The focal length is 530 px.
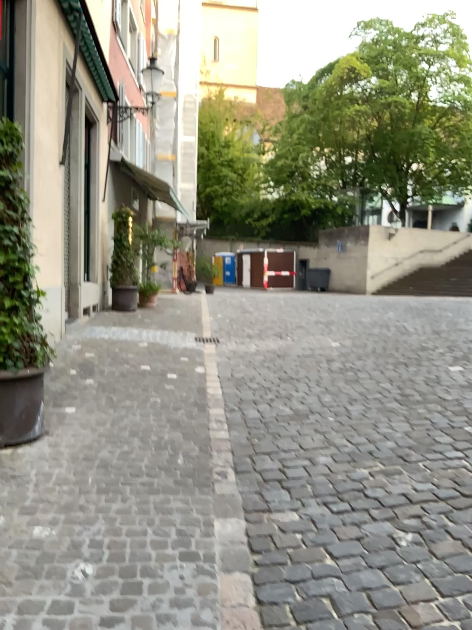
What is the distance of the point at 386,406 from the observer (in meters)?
4.73

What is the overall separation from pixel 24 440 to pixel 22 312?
2.86ft

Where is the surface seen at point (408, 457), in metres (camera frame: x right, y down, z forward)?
(1.15, 0.97, 3.57)

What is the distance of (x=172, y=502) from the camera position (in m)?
2.91

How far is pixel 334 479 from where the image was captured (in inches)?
128

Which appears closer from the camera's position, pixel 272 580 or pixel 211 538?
pixel 272 580

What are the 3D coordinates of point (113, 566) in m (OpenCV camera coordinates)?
(-0.54, 1.10, 2.31)

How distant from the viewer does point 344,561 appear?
2.41 meters

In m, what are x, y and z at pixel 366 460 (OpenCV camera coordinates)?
(0.87, 0.98, 3.55)

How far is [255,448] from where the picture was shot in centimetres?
379

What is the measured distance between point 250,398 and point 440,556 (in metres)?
2.68

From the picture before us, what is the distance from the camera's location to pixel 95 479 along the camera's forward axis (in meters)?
3.11

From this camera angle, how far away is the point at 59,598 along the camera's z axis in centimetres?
210

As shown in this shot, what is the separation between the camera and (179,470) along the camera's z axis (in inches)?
131

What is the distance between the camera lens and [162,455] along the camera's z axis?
139 inches

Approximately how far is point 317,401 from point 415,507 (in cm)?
205

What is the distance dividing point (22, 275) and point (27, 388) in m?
0.78

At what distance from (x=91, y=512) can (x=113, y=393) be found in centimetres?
212

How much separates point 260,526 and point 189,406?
2.00 m
